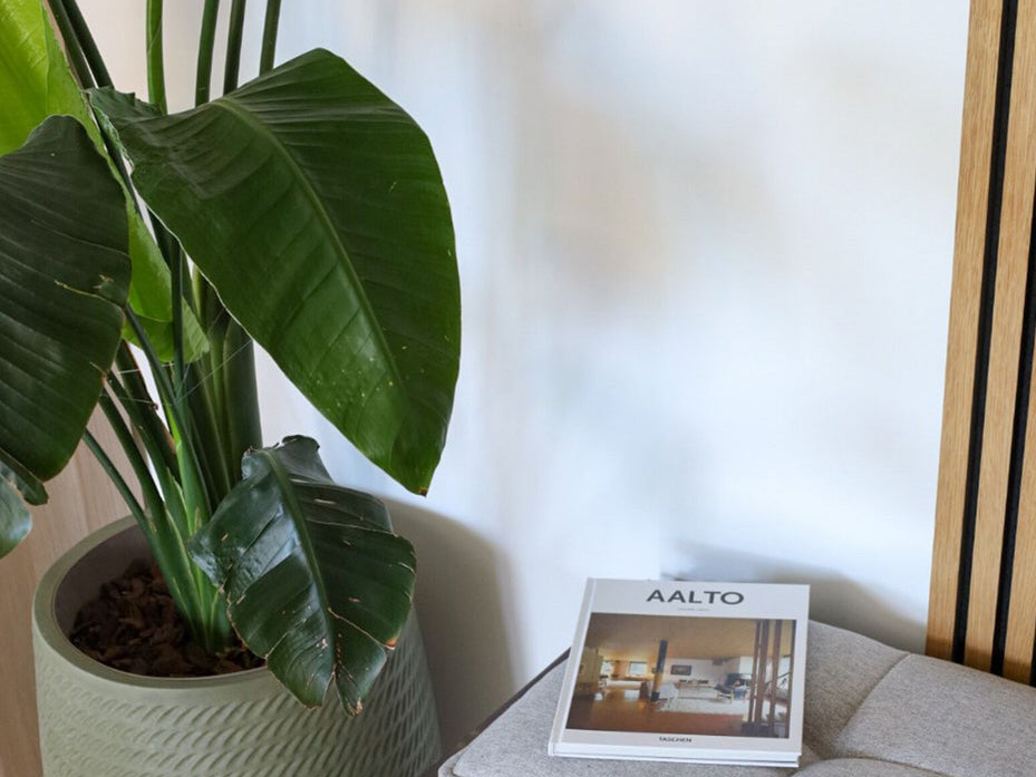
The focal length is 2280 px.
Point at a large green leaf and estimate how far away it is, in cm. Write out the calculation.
Pixel: (319, 242)
Edges: (223, 97), (443, 440)
Size in the image = √((443 − 223)² + (440 − 97)²) = 407 px
Physical size ≈ 30.6 cm
Distance from the camera = focal length × physical size / size in the image = 2280 × 30.6 / 407 = 171.4 cm
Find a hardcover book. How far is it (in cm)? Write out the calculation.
Pixel: (687, 672)
Edges: (563, 688), (801, 660)
Size in the image = √((801 − 563)² + (688 − 660)²) = 240 px
Physical size ≈ 21.3 cm
Distance from the camera = focal length × physical size / size in the image = 2280 × 21.3 / 240 = 202.3 cm
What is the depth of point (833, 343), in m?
2.067
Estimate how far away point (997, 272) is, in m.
1.952
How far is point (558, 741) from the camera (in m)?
1.950
